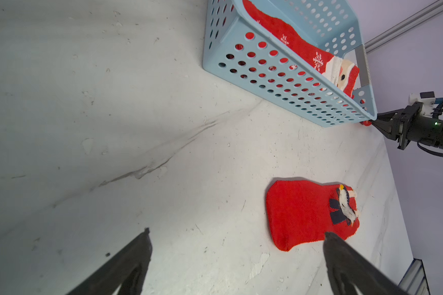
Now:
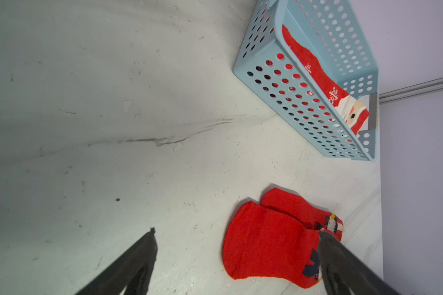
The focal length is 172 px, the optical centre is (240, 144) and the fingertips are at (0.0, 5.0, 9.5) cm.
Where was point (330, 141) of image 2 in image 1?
[325, 111]
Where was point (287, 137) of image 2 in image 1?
[280, 120]
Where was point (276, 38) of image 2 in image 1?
[239, 16]
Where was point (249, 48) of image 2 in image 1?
[214, 35]
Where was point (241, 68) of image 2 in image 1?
[211, 61]
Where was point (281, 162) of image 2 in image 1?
[280, 149]
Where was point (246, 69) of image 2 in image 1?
[217, 61]
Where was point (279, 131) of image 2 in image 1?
[270, 116]
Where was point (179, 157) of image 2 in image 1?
[166, 182]
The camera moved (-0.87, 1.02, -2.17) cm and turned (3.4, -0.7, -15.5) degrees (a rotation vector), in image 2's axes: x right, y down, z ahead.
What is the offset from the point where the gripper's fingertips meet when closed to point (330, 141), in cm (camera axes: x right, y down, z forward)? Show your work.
Match in image 1: (325, 111)
Lens distortion: small
With the camera's turn undone = (325, 111) rotated by (-3.4, 0.7, 15.5) degrees = (332, 145)
Shift in y = 145 - 141 = 4 px, too small to triangulate
Estimated depth ~ 29.4 cm
Right of the camera = (x - centre x) * depth / focal length = (330 - 240) * 29.4 / 172 = 15.4 cm
Down from the camera = (y - centre y) * depth / focal length = (141 - 144) * 29.4 / 172 = -0.5 cm
Offset = (right, down, depth) - fingertips = (15.4, -0.5, 29.4) - (0.0, 5.0, 9.5) = (15.4, -5.5, 19.9) cm
Would closing now pinch that exact spot? no
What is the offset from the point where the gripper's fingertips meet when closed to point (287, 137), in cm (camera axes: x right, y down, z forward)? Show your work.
Match in image 1: (280, 120)
Lens distortion: small
With the camera's turn undone = (280, 120) rotated by (-3.4, 0.7, 15.5) degrees = (286, 142)
Shift in y = 142 - 137 = 5 px, too small to triangulate
Estimated depth ~ 28.8 cm
Right of the camera = (x - centre x) * depth / focal length = (287 - 240) * 28.8 / 172 = 7.9 cm
Down from the camera = (y - centre y) * depth / focal length = (137 - 144) * 28.8 / 172 = -1.2 cm
Offset = (right, down, depth) - fingertips = (7.9, -1.2, 28.8) - (0.0, 5.0, 9.5) = (7.9, -6.2, 19.3) cm
Would closing now pinch that exact spot? no
